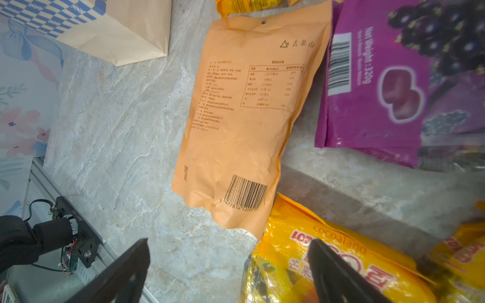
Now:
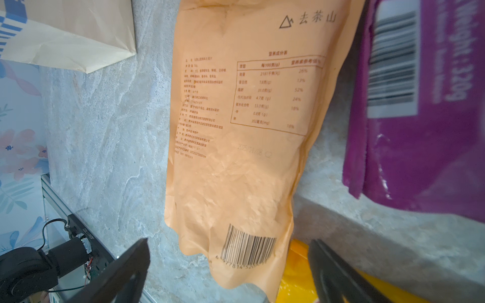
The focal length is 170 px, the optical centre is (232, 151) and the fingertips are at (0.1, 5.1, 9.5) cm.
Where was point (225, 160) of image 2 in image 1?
[233, 131]
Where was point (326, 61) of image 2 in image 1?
[307, 69]
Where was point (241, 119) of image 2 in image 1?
[248, 103]
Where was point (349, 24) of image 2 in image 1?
[321, 49]
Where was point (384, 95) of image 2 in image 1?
[336, 81]
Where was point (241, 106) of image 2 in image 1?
[249, 95]
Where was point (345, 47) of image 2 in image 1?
[318, 61]
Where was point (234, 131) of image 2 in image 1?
[242, 112]
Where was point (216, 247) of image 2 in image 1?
[221, 193]
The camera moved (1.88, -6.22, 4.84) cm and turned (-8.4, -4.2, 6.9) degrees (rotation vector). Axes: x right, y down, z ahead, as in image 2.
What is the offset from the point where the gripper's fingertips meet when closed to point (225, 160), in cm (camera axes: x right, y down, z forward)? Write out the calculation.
In image 1: (233, 131)
Lens distortion: small
With the camera's turn undone = (233, 131) rotated by (8.4, 4.2, -6.9) degrees = (242, 104)
Disparity in y = 104 - 160 = -56 px
Pixels from centre = 104 - 151 = -47 px
Depth = (focal length * move down - pixels from centre * move ahead) / disparity = (170 * (-6.22) - (-47) * 4.84) / (-56) = (-1057.4 - (-227.48)) / (-56) = -829.92 / (-56) = 14.8 cm
Right of the camera = (x - centre x) * depth / focal length = (225 - 232) * 14.8 / 170 = -0.6 cm
Down from the camera = (y - centre y) * depth / focal length = (160 - 151) * 14.8 / 170 = 0.8 cm
Offset = (right, down, depth) - fingertips = (-0.6, 0.8, 14.8) - (0.1, 5.1, 9.5) = (-0.7, -4.3, 5.3) cm
Is that point where the fingertips would close? no
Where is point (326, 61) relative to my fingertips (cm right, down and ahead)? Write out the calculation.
In image 1: (307, 69)
Lens distortion: small
With the camera's turn undone = (307, 69) rotated by (8.4, 4.2, -6.9) degrees = (317, 21)
Disparity in y = 21 - 61 = -40 px
Pixels from centre = 21 - 151 = -130 px
Depth = (focal length * move down - pixels from centre * move ahead) / disparity = (170 * (-6.22) - (-130) * 4.84) / (-40) = (-1057.4 - (-629.2)) / (-40) = -428.2 / (-40) = 10.7 cm
Right of the camera ~ 6.0 cm
Down from the camera ~ -5.3 cm
Offset = (right, down, depth) - fingertips = (6.0, -5.3, 10.7) - (0.1, 5.1, 9.5) = (5.9, -10.4, 1.2) cm
Is that point where the fingertips would close? no
